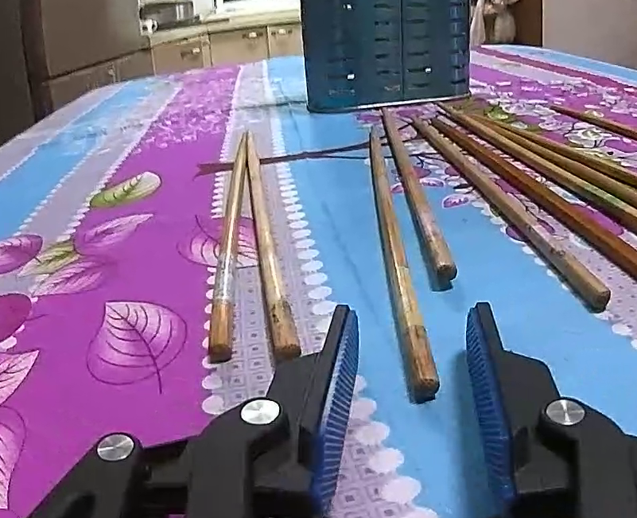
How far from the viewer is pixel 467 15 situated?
0.361 metres

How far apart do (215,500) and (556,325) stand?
0.355ft

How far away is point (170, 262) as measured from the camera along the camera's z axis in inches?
7.44

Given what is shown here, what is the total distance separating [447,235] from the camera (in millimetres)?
186

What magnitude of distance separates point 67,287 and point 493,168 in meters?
0.210

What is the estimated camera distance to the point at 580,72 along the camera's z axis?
496 millimetres

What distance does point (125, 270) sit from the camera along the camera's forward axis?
0.186 m

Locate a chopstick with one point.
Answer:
(400, 271)

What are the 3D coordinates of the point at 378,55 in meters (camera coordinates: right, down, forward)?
(0.044, -0.159, 0.359)

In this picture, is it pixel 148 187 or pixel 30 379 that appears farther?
pixel 148 187

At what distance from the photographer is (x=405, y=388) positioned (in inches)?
4.70

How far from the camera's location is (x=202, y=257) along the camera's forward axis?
0.191m

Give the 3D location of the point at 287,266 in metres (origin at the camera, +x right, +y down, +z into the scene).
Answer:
(-0.011, 0.003, 0.178)

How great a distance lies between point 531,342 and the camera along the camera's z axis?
125mm

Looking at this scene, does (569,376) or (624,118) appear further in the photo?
(624,118)

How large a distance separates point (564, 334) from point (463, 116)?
234 mm

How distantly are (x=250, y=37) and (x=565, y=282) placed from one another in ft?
10.506

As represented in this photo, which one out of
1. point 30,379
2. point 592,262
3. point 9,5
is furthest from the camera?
point 9,5
